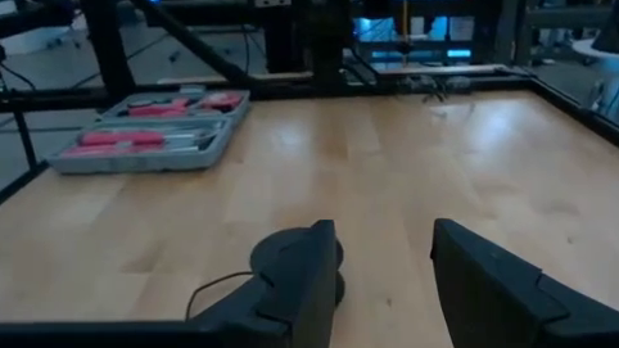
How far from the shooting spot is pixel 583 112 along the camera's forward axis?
56.8 centimetres

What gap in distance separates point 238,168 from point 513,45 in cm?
225.9

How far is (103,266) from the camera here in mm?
364

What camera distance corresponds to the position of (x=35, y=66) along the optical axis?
3.416 metres

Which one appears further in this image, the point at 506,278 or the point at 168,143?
the point at 168,143

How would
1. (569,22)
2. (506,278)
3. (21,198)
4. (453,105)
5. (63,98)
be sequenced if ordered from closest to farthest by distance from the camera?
(506,278) < (21,198) < (453,105) < (63,98) < (569,22)

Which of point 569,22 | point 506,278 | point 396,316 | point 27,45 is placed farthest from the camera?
point 27,45

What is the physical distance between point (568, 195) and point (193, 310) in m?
0.371

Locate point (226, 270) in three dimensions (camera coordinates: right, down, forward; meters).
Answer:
(-0.067, 0.078, 0.349)

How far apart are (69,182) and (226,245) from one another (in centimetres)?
24.0

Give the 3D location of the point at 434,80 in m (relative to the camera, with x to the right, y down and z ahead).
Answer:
(0.223, -0.166, 0.720)

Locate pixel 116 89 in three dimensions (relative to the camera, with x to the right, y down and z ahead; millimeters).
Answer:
(-327, -145, 734)

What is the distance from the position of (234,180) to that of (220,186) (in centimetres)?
1.8

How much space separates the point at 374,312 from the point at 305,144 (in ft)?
0.985

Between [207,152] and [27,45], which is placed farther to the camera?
[27,45]

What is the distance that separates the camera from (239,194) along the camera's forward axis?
454 mm

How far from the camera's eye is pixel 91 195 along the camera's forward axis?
1.542ft

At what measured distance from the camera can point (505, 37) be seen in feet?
7.320

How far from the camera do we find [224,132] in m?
0.549

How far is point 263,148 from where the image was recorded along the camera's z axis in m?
0.558

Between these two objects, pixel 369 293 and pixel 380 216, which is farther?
pixel 380 216

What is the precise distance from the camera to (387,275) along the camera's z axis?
329 mm

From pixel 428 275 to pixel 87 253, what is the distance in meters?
0.292
